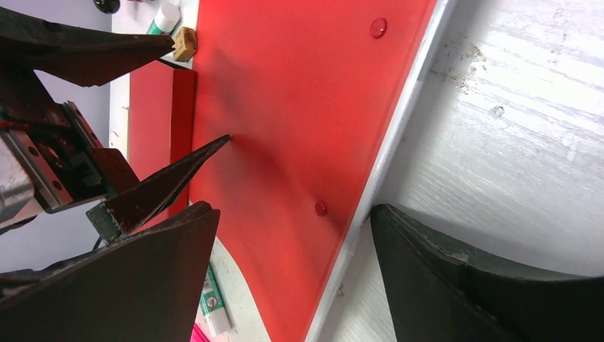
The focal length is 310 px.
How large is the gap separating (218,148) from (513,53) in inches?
7.52

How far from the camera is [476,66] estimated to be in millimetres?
114

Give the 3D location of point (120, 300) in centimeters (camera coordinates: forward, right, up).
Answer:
(6.8, -4.0, -2.9)

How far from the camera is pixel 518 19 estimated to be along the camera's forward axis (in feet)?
0.338

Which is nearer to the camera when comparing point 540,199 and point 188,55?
point 540,199

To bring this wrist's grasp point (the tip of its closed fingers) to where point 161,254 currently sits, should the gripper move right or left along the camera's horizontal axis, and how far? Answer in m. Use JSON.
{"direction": "left", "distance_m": 0.037}

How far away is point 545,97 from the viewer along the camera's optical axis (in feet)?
0.326

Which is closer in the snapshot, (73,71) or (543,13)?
(543,13)

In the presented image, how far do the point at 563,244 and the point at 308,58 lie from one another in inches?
5.55

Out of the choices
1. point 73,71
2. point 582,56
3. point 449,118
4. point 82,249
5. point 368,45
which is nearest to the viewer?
point 582,56

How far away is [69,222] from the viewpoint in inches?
28.96

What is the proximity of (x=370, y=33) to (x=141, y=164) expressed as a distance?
0.365 meters

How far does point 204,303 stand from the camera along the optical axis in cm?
28.8

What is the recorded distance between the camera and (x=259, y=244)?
0.765 ft

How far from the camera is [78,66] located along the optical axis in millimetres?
197

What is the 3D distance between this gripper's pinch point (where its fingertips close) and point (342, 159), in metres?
0.037

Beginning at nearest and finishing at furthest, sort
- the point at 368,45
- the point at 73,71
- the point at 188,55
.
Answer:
the point at 368,45
the point at 73,71
the point at 188,55

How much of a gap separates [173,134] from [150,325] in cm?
24.9

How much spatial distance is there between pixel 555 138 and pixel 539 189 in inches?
0.68

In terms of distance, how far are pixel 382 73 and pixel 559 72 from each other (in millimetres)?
64

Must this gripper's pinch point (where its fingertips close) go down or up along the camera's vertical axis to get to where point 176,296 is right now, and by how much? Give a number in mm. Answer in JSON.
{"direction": "down", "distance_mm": 23}

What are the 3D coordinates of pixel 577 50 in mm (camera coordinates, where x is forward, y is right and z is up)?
(93, 84, 37)

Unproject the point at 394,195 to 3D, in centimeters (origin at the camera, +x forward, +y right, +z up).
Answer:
(14.6, 4.4, -1.2)

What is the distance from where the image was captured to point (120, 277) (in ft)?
0.226

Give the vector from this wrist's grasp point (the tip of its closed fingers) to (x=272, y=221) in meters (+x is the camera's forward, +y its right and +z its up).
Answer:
(0.067, -0.016, -0.017)

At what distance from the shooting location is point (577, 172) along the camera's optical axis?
95mm
